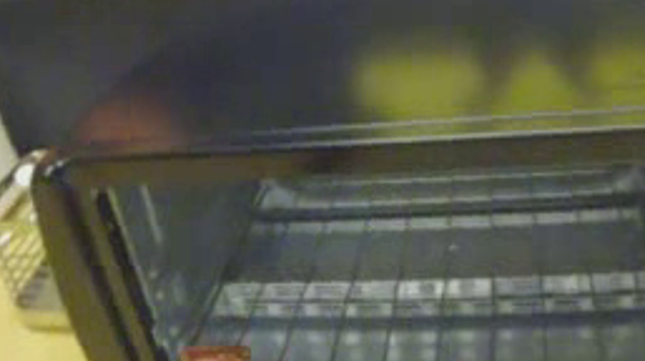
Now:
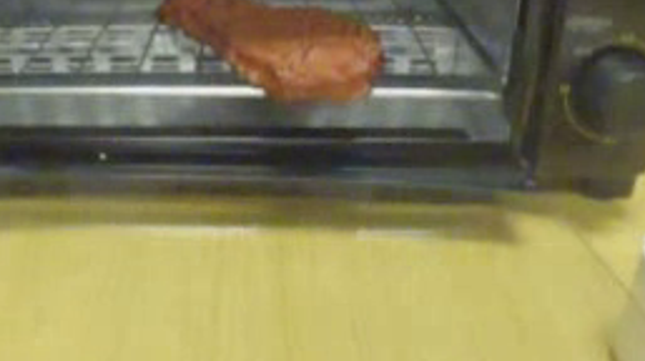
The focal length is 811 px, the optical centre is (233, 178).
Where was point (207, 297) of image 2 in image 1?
out of view
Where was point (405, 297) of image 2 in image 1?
out of view
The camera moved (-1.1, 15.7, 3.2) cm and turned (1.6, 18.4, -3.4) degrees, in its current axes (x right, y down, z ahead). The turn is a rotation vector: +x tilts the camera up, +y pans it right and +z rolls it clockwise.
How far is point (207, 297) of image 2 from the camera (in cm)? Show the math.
In image 1: out of view, so can't triangulate
Estimated depth ≈ 27.2 cm
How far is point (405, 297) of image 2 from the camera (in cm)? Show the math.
In image 1: out of view, so can't triangulate
Estimated depth ≈ 27.1 cm
